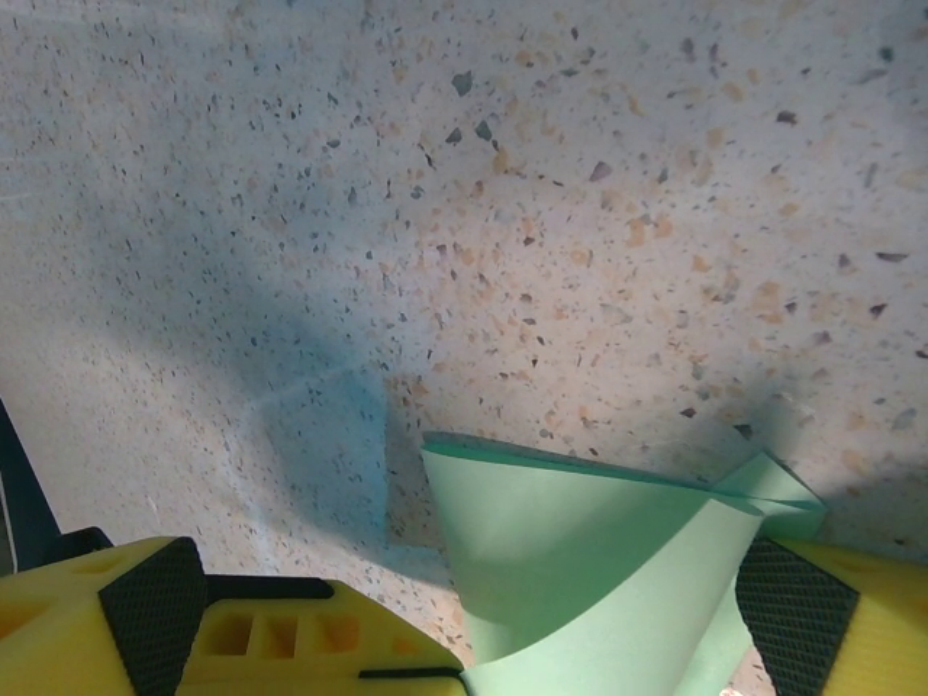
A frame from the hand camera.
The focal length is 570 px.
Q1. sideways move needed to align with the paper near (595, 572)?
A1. Right 2.4 cm

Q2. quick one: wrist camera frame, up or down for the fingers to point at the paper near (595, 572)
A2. Down

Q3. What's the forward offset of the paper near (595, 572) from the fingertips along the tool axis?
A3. Approx. 1.4 cm

